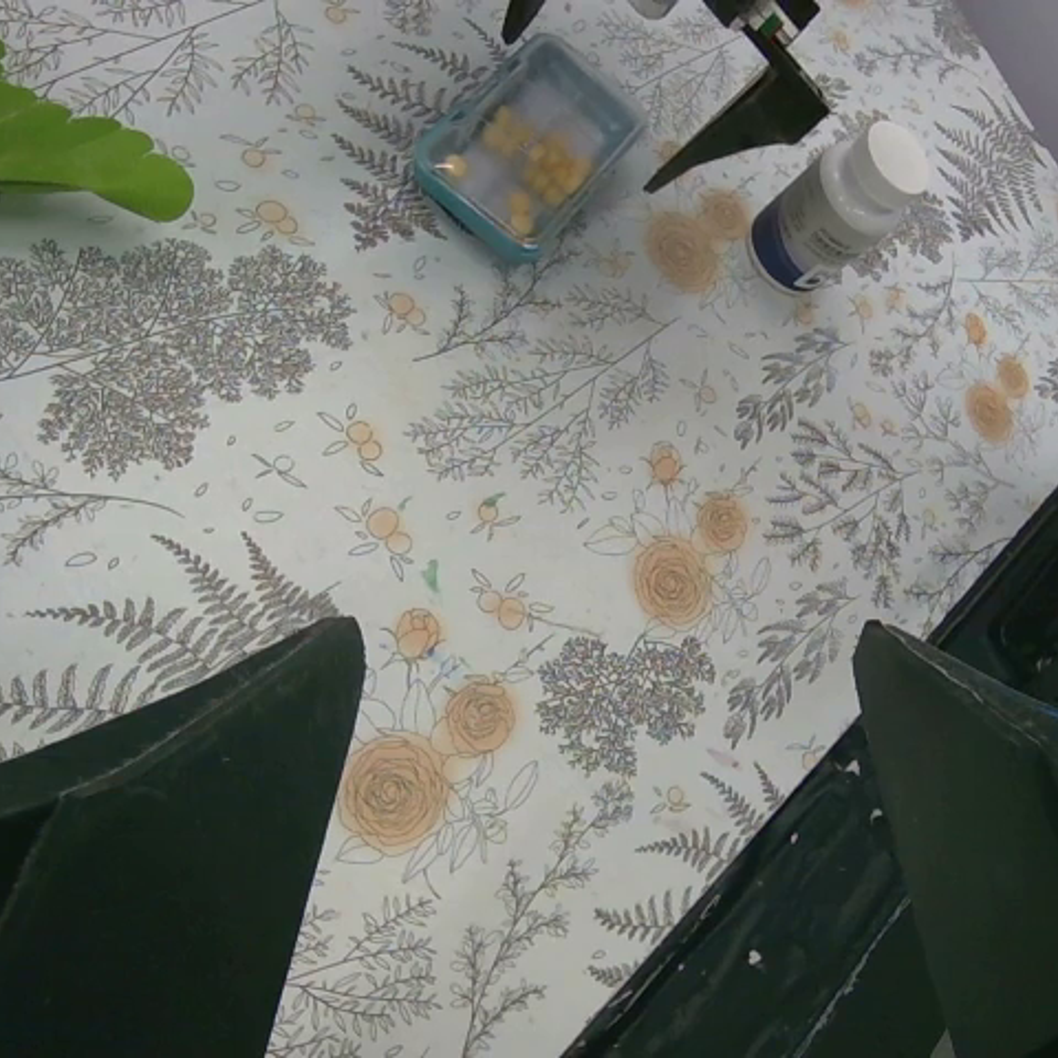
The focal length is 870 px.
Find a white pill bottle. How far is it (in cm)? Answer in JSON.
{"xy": [862, 181], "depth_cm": 39.3}
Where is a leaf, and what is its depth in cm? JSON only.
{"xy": [1, 137], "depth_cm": 26.6}
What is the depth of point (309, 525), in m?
0.316
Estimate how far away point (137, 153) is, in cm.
27.7
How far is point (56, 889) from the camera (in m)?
0.069
